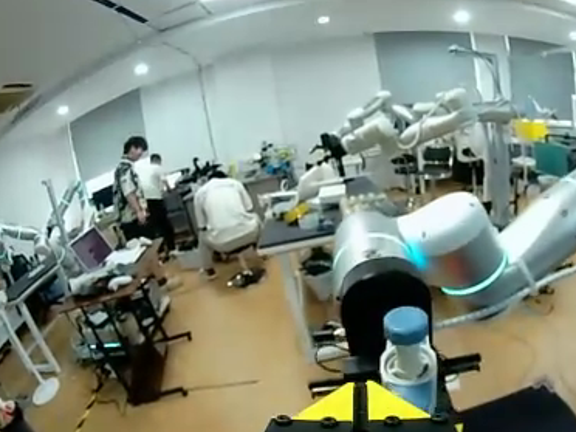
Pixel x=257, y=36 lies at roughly 3.9m from the camera.
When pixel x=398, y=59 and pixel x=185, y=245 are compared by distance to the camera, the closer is pixel x=185, y=245.
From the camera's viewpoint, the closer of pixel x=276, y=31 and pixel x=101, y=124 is pixel x=276, y=31.
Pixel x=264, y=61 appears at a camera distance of 4.4m.
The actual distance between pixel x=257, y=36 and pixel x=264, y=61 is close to 0.6m.
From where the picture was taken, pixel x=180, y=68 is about 4.4m away.
